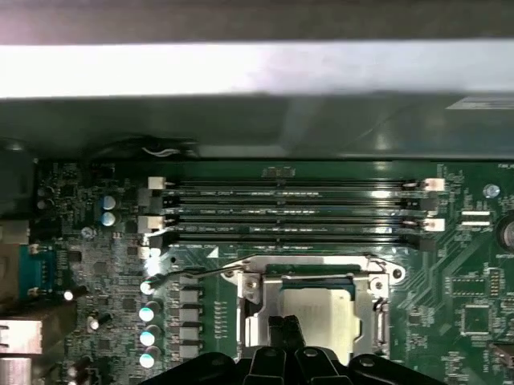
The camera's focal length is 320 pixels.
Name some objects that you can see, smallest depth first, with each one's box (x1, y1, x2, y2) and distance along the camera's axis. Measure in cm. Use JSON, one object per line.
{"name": "silver cylindrical capacitor", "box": [88, 313, 112, 331], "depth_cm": 17.1}
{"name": "silver cylindrical capacitor", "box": [63, 286, 88, 302], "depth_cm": 17.2}
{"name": "silver cylindrical capacitor", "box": [140, 325, 162, 346], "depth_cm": 17.4}
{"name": "silver cylindrical capacitor", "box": [139, 301, 161, 322], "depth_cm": 17.4}
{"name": "silver cylindrical capacitor", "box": [101, 195, 117, 211], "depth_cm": 17.4}
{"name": "silver cylindrical capacitor", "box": [100, 212, 118, 227], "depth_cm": 17.4}
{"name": "silver cylindrical capacitor", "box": [140, 274, 168, 295], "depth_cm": 17.5}
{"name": "silver cylindrical capacitor", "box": [140, 346, 161, 368], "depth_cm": 17.5}
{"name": "silver cylindrical capacitor", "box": [67, 355, 92, 378], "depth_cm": 17.6}
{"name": "black RAM slot", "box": [160, 188, 410, 201], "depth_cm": 17.7}
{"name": "black RAM slot", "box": [161, 204, 426, 218], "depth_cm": 17.9}
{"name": "black RAM slot", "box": [169, 222, 415, 237], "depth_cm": 17.9}
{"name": "silver cylindrical capacitor", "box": [37, 199, 55, 210], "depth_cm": 18.1}
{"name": "green motherboard", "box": [31, 160, 514, 385], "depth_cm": 18.2}

